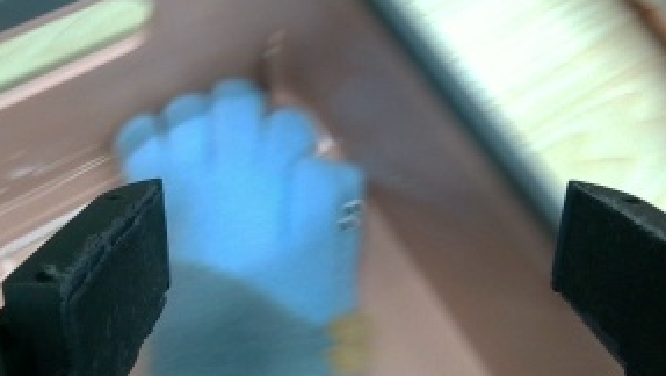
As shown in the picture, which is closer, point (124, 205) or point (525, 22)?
point (124, 205)

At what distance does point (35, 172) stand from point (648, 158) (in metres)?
0.26

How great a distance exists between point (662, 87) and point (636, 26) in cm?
3.5

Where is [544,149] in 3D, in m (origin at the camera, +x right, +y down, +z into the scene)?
(0.094, -0.017, 0.227)

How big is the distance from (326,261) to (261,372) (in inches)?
1.75

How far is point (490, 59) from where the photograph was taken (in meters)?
0.24

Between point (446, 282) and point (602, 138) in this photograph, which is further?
point (602, 138)

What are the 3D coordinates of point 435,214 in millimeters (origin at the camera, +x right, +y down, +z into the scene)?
(34, 9, 169)

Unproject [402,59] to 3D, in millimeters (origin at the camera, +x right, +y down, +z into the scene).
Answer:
(19, -36, 142)

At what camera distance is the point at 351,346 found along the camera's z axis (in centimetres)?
18.3

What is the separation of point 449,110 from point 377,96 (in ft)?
0.11

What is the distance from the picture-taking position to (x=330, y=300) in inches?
7.22

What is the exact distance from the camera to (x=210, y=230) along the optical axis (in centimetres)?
18.2

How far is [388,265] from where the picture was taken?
0.20m

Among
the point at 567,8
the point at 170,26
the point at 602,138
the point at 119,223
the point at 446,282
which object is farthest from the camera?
the point at 567,8

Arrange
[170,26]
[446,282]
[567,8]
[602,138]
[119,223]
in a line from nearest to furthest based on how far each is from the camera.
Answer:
[119,223] < [170,26] < [446,282] < [602,138] < [567,8]

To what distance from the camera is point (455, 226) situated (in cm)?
16.2

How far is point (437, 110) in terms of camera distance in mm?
140

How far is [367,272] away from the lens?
0.653ft

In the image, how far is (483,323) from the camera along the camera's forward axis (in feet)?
0.58

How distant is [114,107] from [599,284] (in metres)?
0.16

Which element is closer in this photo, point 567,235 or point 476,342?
point 567,235

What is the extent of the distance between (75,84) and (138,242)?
0.365 ft
